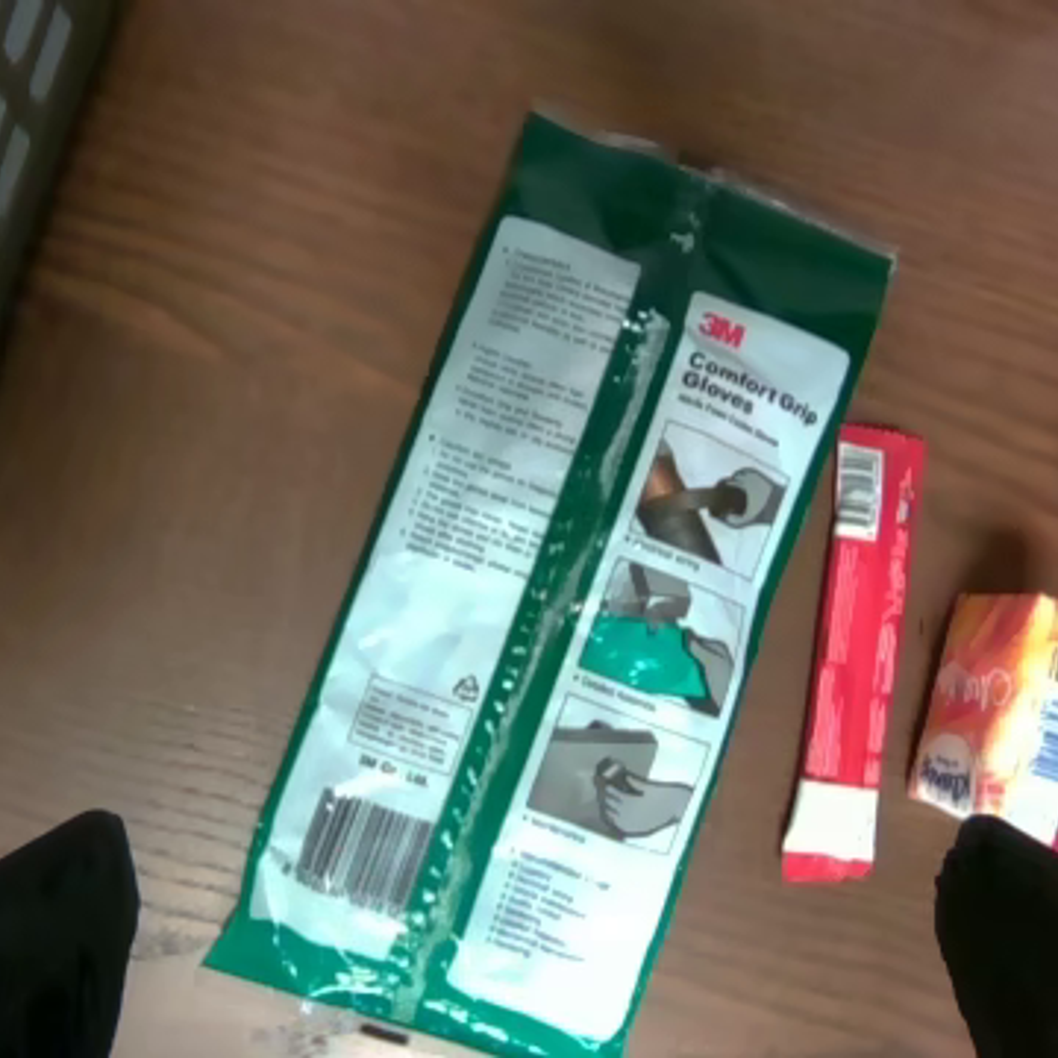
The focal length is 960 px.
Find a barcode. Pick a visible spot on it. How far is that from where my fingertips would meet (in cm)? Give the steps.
Where the fingertips would meet: at (521, 868), depth ~ 9.5 cm
Barcode: at (362, 850), depth ~ 29.9 cm
Forward = object depth - fingertip depth = 29.9 - 9.5 = 20.4 cm
Right of the fingertips ~ -5.2 cm
Down from the fingertips ~ 6.7 cm
Distance = sqrt(forward**2 + right**2 + down**2) = sqrt(20.4**2 + (-5.2)**2 + 6.7**2) = 22.1 cm
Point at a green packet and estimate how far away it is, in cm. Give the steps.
Pixel: (495, 789)
Opposite edges: (371, 535), (744, 671)
Size in the image = sqrt((744 - 371)**2 + (671 - 535)**2) = 397 px
Real size ~ 13.1 cm
Distance = focal length * real size / size in the image = 960 * 13.1 / 397 = 31.7 cm
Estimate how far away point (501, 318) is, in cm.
31.7
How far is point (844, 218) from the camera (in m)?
0.34
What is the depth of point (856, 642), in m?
0.32
